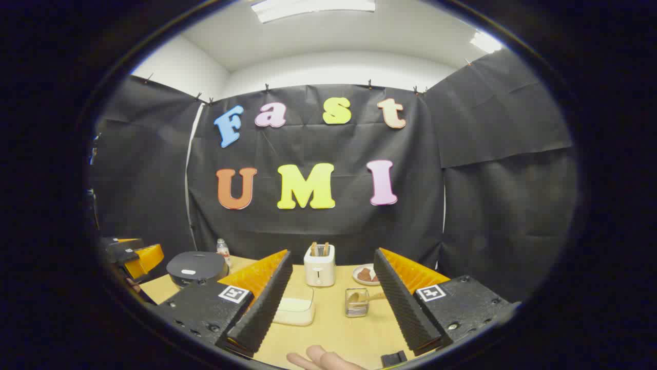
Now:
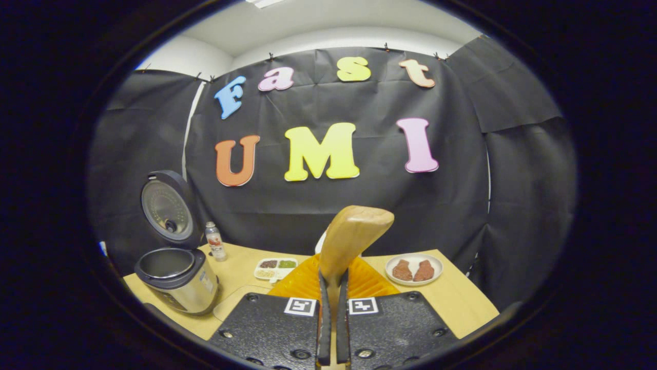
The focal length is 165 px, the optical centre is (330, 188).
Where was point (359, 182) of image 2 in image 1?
[334, 211]
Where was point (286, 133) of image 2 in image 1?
[279, 169]
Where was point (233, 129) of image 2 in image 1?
[232, 158]
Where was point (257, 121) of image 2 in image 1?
[254, 154]
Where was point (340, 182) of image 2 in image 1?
[320, 210]
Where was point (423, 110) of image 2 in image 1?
[391, 150]
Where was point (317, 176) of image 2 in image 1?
[302, 205]
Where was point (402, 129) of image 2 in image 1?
[370, 170]
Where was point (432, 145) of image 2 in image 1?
[394, 182]
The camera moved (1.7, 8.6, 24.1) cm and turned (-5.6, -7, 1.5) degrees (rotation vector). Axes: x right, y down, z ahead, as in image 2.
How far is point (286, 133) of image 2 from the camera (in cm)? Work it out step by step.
In image 1: (279, 169)
Lens distortion: too large to triangulate
Depth by eye ≈ 79.0 cm
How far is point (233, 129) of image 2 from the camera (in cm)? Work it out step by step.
In image 1: (232, 158)
Lens distortion: too large to triangulate
Depth by eye ≈ 80.2 cm
